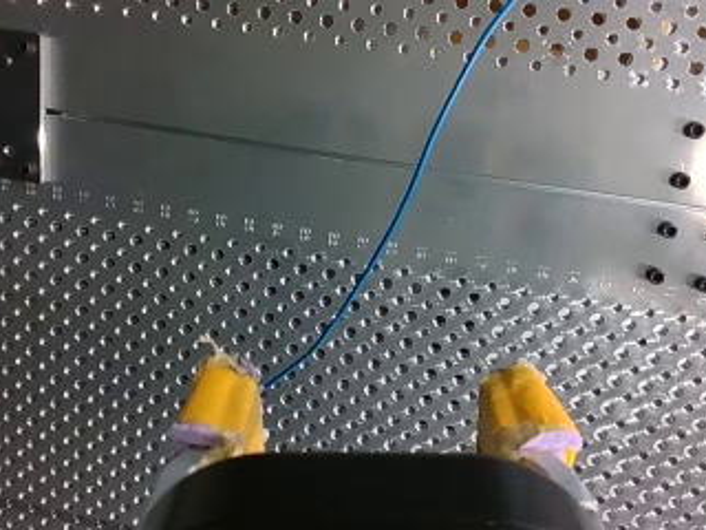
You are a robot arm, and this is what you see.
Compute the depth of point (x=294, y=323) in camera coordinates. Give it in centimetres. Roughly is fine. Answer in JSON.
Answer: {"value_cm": 47}
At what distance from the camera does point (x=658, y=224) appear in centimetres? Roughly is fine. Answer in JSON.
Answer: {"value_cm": 41}
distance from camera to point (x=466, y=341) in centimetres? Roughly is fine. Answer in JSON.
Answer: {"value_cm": 45}
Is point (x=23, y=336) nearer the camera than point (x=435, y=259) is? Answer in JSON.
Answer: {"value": false}
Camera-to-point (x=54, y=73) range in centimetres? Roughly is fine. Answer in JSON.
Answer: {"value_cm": 45}
